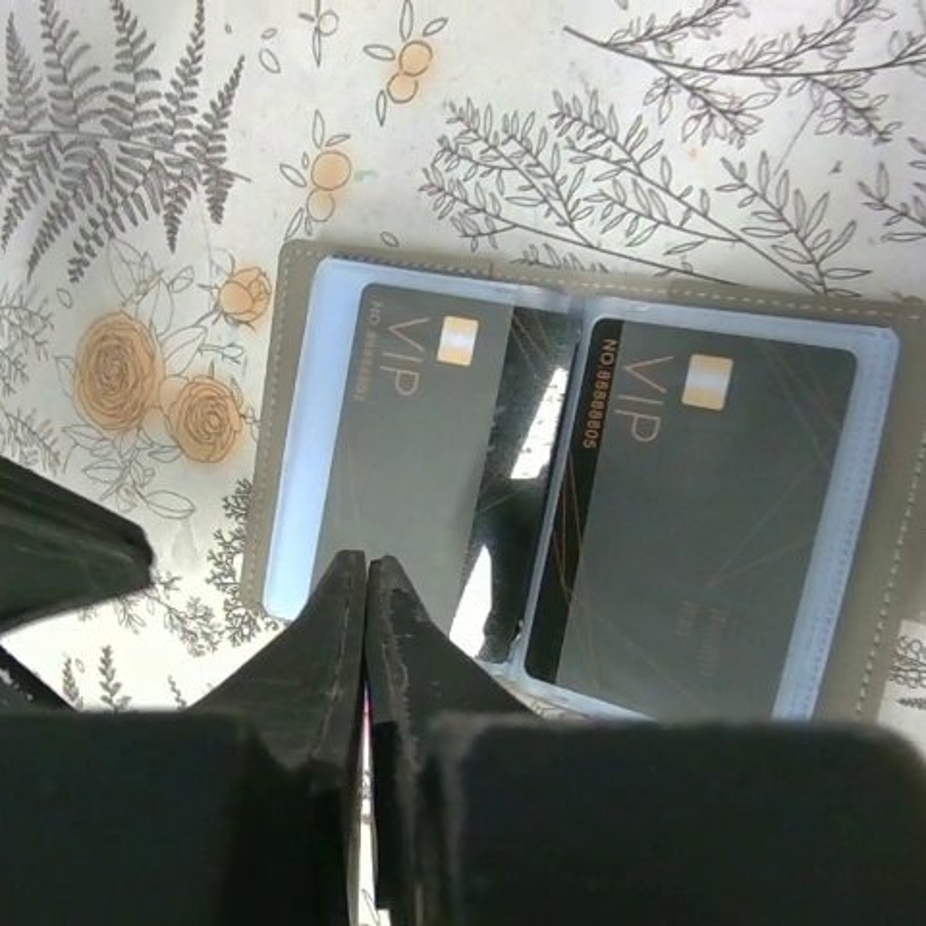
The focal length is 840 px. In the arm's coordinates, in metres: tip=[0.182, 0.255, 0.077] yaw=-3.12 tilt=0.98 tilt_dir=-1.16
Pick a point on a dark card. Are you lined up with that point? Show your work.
Dark card: at (708, 409)
Spot straight below the gripper: (491, 549)
Offset right in the picture ~ 0.050 m
Offset up in the picture ~ 0.032 m
Picture right, in the arm's axes = (cos(yaw), sin(yaw)) = (cos(-3.12), sin(-3.12)) = (-1.000, -0.022)
Picture up, in the arm's axes = (-sin(yaw), cos(yaw)) = (0.022, -1.000)
Move = offset right * picture right + offset up * picture up = 0.050 * (-1.000, -0.022) + 0.032 * (0.022, -1.000) = (-0.049, -0.033) m
New position = tip + move = (0.182, 0.255) + (-0.049, -0.033) = (0.133, 0.222) m
Length of the move = sqrt((-0.049)**2 + (-0.033)**2) = 0.059 m
Lined up (within 0.02 m)? 0.059 >= 0.02, so no
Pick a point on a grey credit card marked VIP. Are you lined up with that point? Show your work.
Grey credit card marked VIP: at (429, 338)
Spot straight below the gripper: (491, 549)
Offset right in the picture ~ -0.013 m
Offset up in the picture ~ 0.051 m
Picture right, in the arm's axes = (cos(yaw), sin(yaw)) = (cos(-3.12), sin(-3.12)) = (-1.000, -0.022)
Picture up, in the arm's axes = (-sin(yaw), cos(yaw)) = (0.022, -1.000)
Move = offset right * picture right + offset up * picture up = -0.013 * (-1.000, -0.022) + 0.051 * (0.022, -1.000) = (0.014, -0.051) m
New position = tip + move = (0.182, 0.255) + (0.014, -0.051) = (0.196, 0.204) m
Length of the move = sqrt(0.014**2 + (-0.051)**2) = 0.053 m
Lined up (within 0.02 m)? 0.053 >= 0.02, so no
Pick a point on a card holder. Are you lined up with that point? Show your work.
Card holder: at (878, 587)
Spot straight below the gripper: (491, 549)
Offset right in the picture ~ 0.081 m
Offset up in the picture ~ -0.005 m
Picture right, in the arm's axes = (cos(yaw), sin(yaw)) = (cos(-3.12), sin(-3.12)) = (-1.000, -0.022)
Picture up, in the arm's axes = (-sin(yaw), cos(yaw)) = (0.022, -1.000)
Move = offset right * picture right + offset up * picture up = 0.081 * (-1.000, -0.022) + (-0.005) * (0.022, -1.000) = (-0.081, 0.003) m
New position = tip + move = (0.182, 0.255) + (-0.081, 0.003) = (0.101, 0.258) m
Length of the move = sqrt((-0.081)**2 + 0.003**2) = 0.081 m
Lined up (within 0.02 m)? 0.081 >= 0.02, so no
